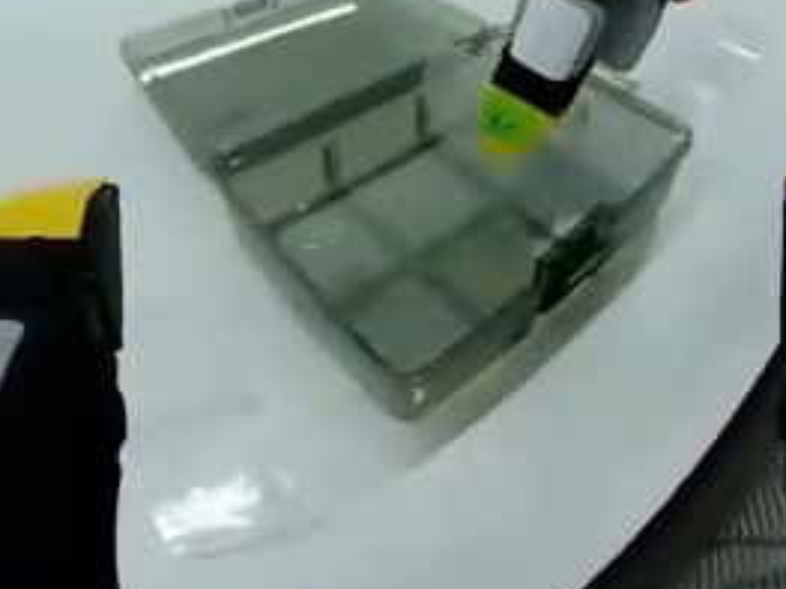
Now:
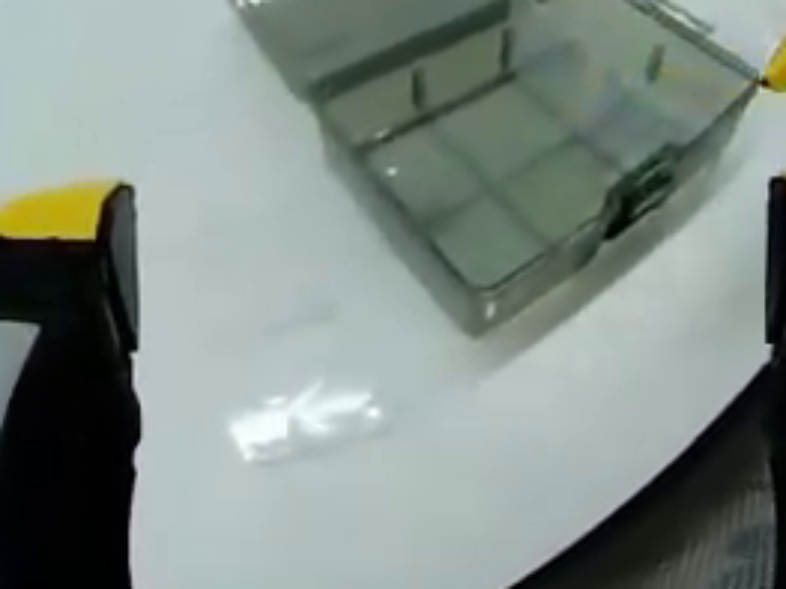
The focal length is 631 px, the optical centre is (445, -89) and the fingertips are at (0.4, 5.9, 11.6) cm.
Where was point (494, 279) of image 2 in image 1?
[421, 363]
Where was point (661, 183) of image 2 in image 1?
[596, 249]
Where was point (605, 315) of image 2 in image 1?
[541, 396]
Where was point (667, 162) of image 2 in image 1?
[601, 226]
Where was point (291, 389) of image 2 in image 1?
[214, 480]
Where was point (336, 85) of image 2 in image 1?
[244, 159]
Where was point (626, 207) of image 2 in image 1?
[559, 277]
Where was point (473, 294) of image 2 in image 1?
[399, 379]
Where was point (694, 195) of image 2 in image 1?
[631, 261]
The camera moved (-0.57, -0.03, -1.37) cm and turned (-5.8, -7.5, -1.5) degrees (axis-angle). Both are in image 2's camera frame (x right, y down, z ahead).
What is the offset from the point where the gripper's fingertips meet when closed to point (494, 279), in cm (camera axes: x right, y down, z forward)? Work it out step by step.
Match in image 1: (421, 363)
Lens distortion: too large to triangulate
Estimated depth ~ 16.6 cm
Right of the camera ~ 1.5 cm
Down from the camera ~ 11.1 cm
Offset = (right, down, depth) - fingertips = (1.5, 11.1, 16.6) - (0.4, 5.9, 11.6) = (1.1, 5.2, 5.0) cm
Would the fingertips close on that exact spot? no
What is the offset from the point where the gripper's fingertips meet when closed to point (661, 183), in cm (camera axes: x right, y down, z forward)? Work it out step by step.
Match in image 1: (596, 249)
Lens distortion: too large to triangulate
Estimated depth ~ 21.7 cm
Right of the camera ~ 8.3 cm
Down from the camera ~ 10.5 cm
Offset = (right, down, depth) - fingertips = (8.3, 10.5, 21.7) - (0.4, 5.9, 11.6) = (7.9, 4.6, 10.1) cm
Would the fingertips close on that exact spot? no
